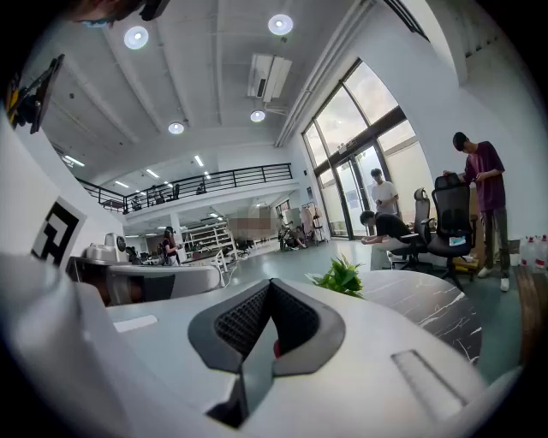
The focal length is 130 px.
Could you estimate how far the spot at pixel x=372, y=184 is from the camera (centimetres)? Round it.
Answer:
Approx. 274 cm.
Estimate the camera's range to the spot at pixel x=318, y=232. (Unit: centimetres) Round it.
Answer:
Approx. 447 cm.
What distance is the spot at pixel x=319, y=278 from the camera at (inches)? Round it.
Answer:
Approx. 18 in.
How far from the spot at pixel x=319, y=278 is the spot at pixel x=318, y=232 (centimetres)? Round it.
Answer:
Approx. 425 cm.
